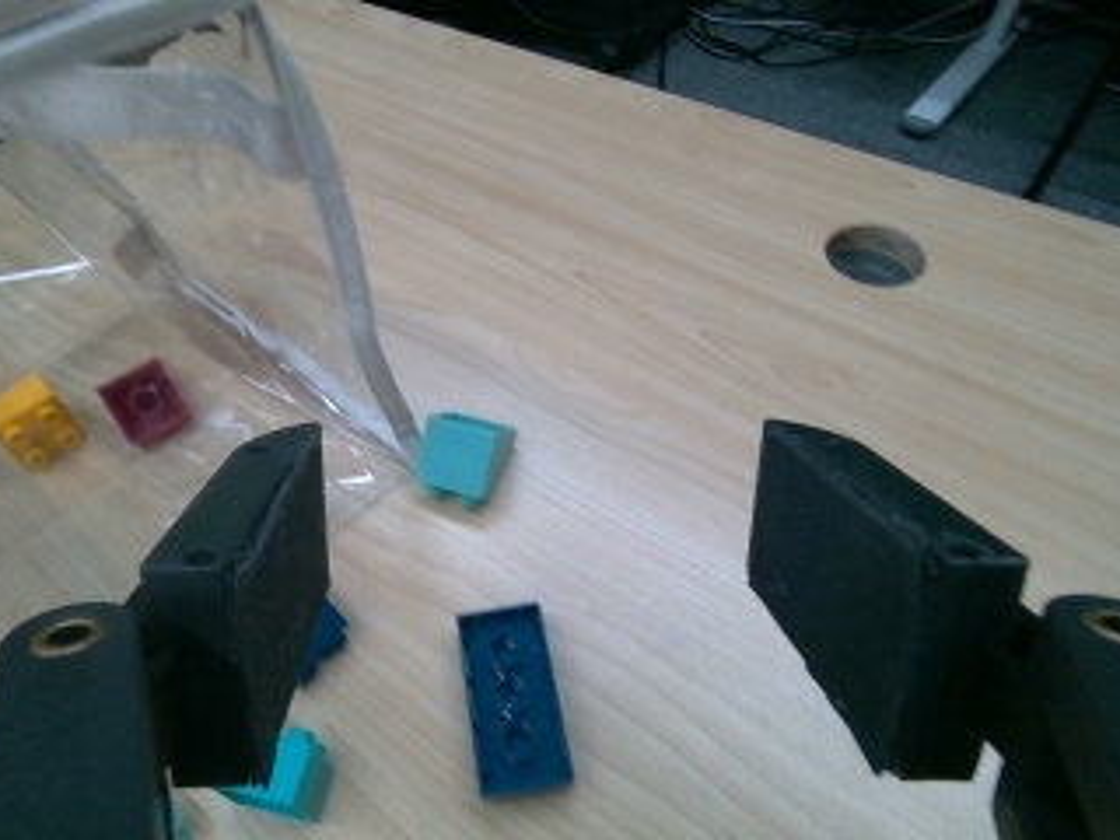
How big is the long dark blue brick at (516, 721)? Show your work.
Actual size ~ 6.2 cm
Opposite edges: (498, 612), (528, 791)
Apparent size = sqrt((528 - 498)**2 + (791 - 612)**2) = 181 px
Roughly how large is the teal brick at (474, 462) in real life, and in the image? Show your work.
Actual size ~ 3.5 cm
Opposite edges: (422, 448), (503, 471)
Apparent size = sqrt((503 - 422)**2 + (471 - 448)**2) = 84 px
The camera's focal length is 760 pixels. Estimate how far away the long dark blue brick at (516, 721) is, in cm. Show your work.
Depth = focal length * actual size / apparent size = 760 * 6.2 / 181 = 26.0 cm
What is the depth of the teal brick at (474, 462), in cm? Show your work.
Depth = focal length * actual size / apparent size = 760 * 3.5 / 84 = 31.7 cm
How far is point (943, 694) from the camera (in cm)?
7.0
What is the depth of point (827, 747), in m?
0.26
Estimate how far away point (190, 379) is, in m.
0.39
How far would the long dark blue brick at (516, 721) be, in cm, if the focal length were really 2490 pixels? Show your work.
Depth = focal length * actual size / apparent size = 2490 * 6.2 / 181 = 85.3 cm
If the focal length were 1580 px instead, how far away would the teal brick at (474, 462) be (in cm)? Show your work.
Depth = focal length * actual size / apparent size = 1580 * 3.5 / 84 = 65.8 cm
